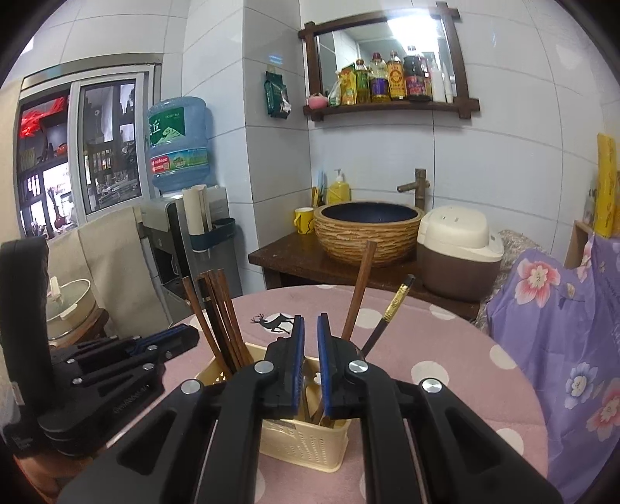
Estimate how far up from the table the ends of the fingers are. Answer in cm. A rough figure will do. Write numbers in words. twenty-four centimetres
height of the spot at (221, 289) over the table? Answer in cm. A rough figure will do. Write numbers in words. twenty-one centimetres
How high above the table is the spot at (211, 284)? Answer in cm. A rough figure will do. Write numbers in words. twenty-two centimetres
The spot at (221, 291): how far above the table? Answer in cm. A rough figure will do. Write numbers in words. twenty-one centimetres
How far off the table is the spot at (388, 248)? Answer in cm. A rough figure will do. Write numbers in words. eight centimetres
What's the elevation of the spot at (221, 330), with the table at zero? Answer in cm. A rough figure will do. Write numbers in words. eighteen centimetres
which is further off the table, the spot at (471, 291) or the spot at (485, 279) the spot at (485, 279)
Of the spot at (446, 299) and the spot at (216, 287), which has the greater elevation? the spot at (216, 287)
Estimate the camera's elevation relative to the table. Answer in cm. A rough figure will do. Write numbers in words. thirty-two centimetres
